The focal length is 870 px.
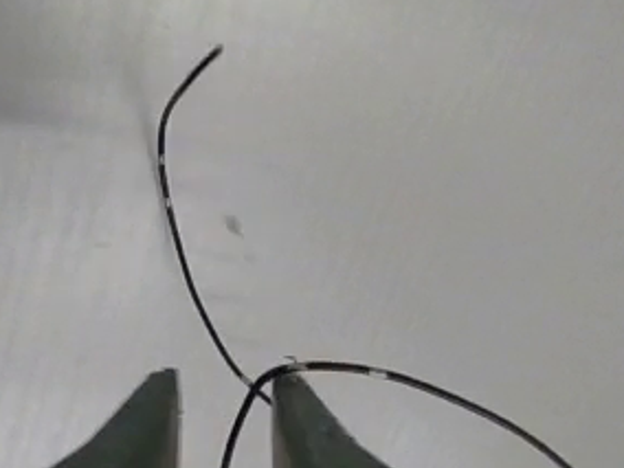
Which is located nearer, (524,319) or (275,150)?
(275,150)

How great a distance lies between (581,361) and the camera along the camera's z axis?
300mm

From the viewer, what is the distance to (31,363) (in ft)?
0.677

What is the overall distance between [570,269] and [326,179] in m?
0.098

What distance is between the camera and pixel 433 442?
0.288m

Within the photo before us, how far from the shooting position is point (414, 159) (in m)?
0.228

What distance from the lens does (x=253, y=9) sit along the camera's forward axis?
19.0 centimetres

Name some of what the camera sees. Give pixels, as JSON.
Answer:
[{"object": "cable", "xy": [163, 190]}]

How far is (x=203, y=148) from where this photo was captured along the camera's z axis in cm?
19.9

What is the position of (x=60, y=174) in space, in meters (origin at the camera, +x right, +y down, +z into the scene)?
(-0.055, -0.013, 0.187)

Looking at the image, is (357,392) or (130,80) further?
(357,392)

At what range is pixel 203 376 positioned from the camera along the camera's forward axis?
23.2cm

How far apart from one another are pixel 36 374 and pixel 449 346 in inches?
4.94

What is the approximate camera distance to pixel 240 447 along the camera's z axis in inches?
9.88

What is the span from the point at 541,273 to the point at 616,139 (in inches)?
1.76

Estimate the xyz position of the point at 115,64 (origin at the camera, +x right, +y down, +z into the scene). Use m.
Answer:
(-0.042, -0.036, 0.181)

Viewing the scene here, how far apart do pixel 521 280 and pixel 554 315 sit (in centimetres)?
2.4
